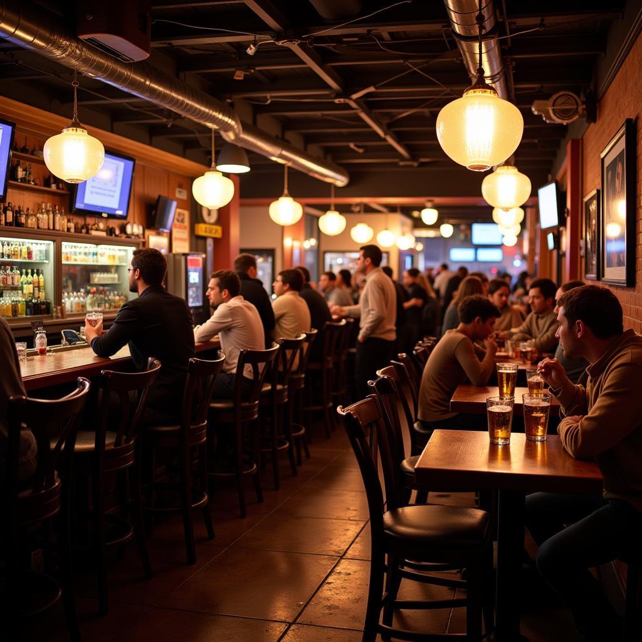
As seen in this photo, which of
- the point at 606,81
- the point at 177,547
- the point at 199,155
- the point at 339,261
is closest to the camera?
the point at 177,547

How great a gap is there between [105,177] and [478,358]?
519 centimetres

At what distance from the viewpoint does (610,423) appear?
92.1 inches

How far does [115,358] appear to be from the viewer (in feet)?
13.8

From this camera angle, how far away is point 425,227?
2491 centimetres

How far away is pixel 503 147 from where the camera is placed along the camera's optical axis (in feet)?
12.1

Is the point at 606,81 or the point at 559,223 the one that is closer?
the point at 606,81

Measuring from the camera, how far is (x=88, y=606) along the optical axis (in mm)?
3162

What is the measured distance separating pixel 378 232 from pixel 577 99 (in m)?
10.7

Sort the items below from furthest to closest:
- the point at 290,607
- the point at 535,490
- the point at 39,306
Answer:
the point at 39,306, the point at 290,607, the point at 535,490

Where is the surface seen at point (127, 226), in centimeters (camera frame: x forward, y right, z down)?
(870, -232, -113)

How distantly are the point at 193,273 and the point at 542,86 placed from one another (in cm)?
509

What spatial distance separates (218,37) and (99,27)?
1.14 metres

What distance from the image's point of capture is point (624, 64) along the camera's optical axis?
4730 millimetres

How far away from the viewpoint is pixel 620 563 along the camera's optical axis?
323cm

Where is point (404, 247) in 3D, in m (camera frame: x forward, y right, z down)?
(16.67, 1.91, -1.68)

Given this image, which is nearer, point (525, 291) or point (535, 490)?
point (535, 490)

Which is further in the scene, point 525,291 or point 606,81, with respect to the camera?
point 525,291

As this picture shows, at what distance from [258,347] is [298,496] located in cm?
106

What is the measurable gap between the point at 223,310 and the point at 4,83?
341cm

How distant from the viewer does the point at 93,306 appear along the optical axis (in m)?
8.11

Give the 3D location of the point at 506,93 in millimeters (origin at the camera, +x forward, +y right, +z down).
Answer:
(6484, 1664, -2041)

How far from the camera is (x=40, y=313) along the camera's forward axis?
704 centimetres
